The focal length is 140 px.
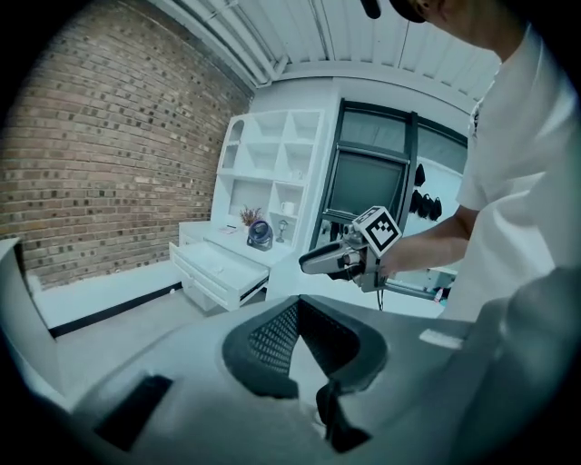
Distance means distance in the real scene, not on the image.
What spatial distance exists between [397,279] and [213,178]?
2620 millimetres

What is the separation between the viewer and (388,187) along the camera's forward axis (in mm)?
1371

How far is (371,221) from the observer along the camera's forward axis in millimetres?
213

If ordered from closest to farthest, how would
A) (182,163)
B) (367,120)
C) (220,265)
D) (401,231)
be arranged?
(220,265), (182,163), (401,231), (367,120)

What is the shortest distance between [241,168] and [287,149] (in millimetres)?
479

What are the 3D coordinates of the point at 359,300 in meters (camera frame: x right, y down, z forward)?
(0.697, 0.733, 1.258)

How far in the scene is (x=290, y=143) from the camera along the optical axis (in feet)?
3.341

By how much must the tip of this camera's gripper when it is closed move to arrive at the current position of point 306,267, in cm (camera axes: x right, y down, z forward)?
(1.6, 1.6, 13.8)

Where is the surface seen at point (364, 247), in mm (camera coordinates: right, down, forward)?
(124, 30, 222)

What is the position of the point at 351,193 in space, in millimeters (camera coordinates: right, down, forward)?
(682, -425, 1497)

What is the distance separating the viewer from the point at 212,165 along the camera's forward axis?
130.5 centimetres

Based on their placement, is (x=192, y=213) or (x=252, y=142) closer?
(x=252, y=142)

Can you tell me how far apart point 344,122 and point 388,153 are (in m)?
0.750

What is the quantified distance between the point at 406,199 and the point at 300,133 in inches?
51.15

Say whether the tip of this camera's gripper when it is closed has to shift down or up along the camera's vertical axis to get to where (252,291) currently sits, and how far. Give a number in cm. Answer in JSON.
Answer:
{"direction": "down", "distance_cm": 26.1}

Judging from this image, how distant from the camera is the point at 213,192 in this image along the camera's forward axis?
1438 millimetres

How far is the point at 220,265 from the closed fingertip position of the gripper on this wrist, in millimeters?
859

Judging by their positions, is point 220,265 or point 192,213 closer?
point 220,265

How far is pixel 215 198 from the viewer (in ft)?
4.378

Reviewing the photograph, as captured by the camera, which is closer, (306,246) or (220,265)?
(220,265)

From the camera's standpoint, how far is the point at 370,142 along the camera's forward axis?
4.693 ft

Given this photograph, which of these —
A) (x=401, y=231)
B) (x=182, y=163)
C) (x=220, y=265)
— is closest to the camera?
(x=220, y=265)

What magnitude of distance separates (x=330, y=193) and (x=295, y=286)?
1107 mm

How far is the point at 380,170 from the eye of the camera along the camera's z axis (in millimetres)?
1362

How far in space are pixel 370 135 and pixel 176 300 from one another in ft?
9.606

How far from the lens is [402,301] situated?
1252 millimetres

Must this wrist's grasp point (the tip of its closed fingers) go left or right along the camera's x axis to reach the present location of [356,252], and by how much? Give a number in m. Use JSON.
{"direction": "right", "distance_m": 0.106}
